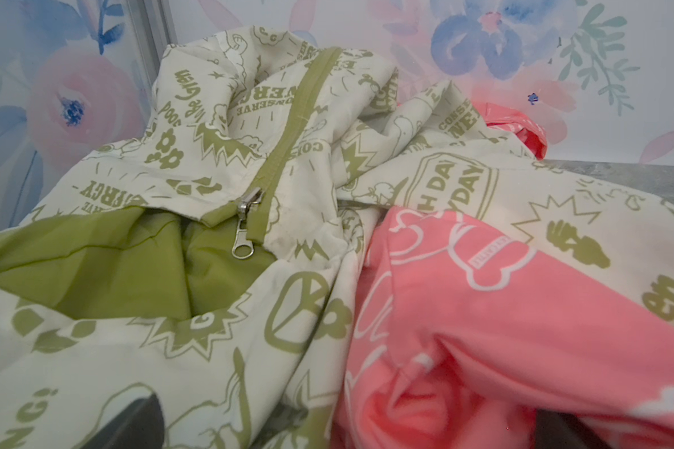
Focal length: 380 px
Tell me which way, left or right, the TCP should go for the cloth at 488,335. right
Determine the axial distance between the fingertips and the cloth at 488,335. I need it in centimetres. 0.9
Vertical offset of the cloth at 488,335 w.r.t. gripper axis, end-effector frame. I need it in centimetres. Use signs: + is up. +1.6
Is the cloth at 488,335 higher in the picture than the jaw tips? yes
